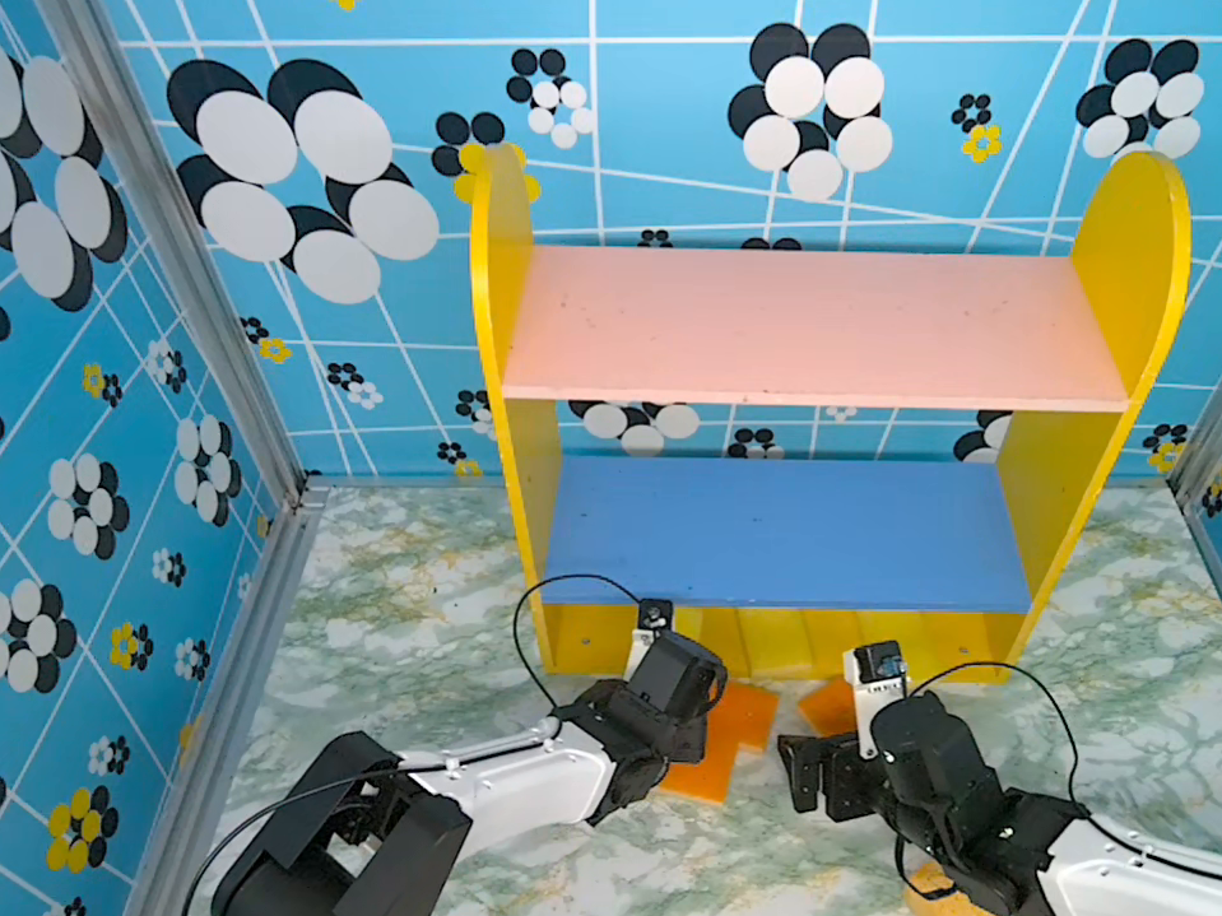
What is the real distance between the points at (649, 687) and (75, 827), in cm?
55.9
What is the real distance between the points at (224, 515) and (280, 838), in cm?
74.9
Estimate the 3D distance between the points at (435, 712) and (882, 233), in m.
0.702
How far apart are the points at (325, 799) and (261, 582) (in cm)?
77.8
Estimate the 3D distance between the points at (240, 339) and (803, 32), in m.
0.704
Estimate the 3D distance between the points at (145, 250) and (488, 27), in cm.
42.1
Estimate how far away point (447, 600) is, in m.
1.113
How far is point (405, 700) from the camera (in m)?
1.033
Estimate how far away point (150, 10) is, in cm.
83.3
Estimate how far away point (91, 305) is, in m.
0.871
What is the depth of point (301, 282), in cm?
104.7
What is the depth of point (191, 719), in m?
1.052
